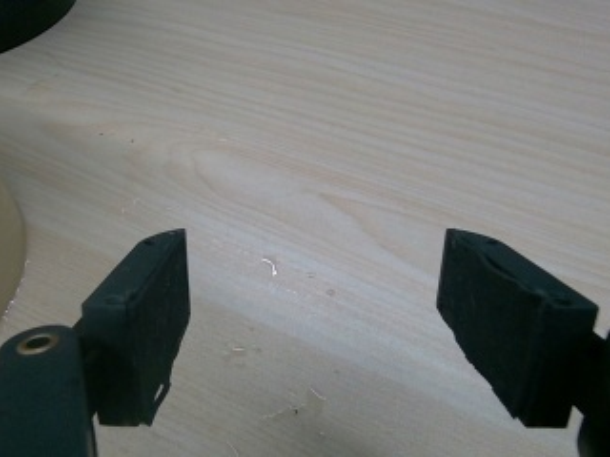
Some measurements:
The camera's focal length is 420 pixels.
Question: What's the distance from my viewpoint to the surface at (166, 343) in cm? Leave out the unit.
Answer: 8.1

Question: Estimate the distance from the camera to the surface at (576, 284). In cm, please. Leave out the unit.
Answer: 17.6

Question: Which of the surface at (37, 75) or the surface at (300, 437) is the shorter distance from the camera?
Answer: surface at (300, 437)

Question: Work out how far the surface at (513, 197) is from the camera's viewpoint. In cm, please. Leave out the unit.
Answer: 20.3

